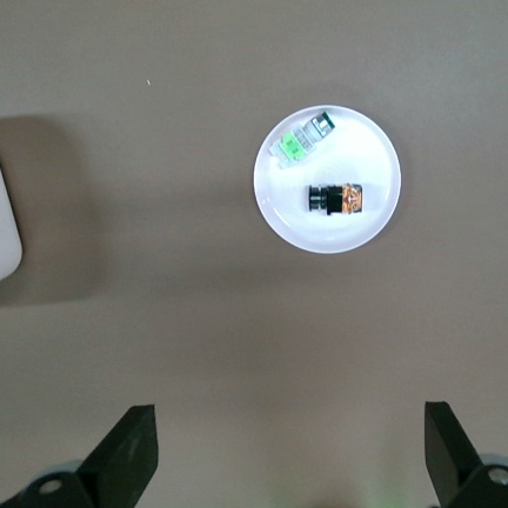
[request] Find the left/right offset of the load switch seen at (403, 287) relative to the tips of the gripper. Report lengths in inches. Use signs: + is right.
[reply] No load switch visible.
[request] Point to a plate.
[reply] (378, 224)
